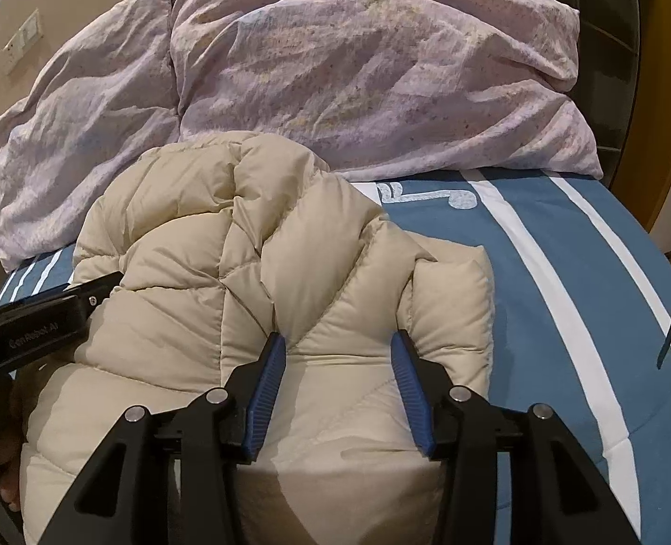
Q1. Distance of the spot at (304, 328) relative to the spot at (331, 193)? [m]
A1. 0.058 m

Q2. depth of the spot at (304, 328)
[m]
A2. 0.117 m

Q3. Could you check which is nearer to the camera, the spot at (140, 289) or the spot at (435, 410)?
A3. The spot at (435, 410)

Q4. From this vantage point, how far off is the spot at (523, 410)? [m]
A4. 0.126 m

